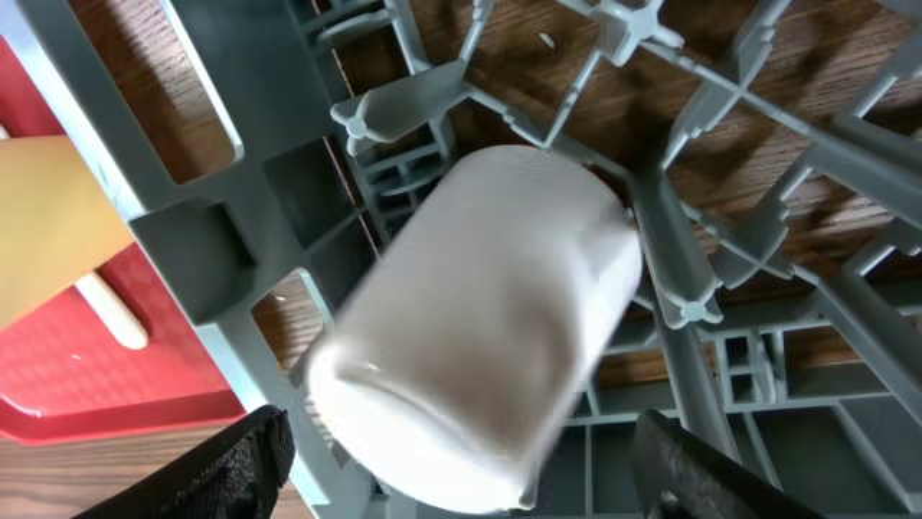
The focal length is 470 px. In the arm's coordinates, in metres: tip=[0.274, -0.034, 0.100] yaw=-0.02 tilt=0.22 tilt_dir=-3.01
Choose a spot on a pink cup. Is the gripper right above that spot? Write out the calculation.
Pink cup: pixel (476, 317)
Going straight down, the gripper lands at: (455, 430)
Offset right in the image ~ 0.001 m
Offset up in the image ~ 0.016 m
Image right, in the arm's axes = (cos(yaw), sin(yaw)) = (cos(-0.02), sin(-0.02)) = (1.000, -0.020)
Image up, in the arm's axes = (-sin(yaw), cos(yaw)) = (0.020, 1.000)
Move = offset right * image right + offset up * image up = 0.001 * (1.000, -0.020) + 0.016 * (0.020, 1.000) = (0.001, 0.016) m
New position = tip + move = (0.274, -0.034) + (0.001, 0.016) = (0.275, -0.018) m
Length of the move = sqrt(0.001**2 + 0.016**2) = 0.016 m
Lined up (within 0.02 m)? 0.016 < 0.02, so yes
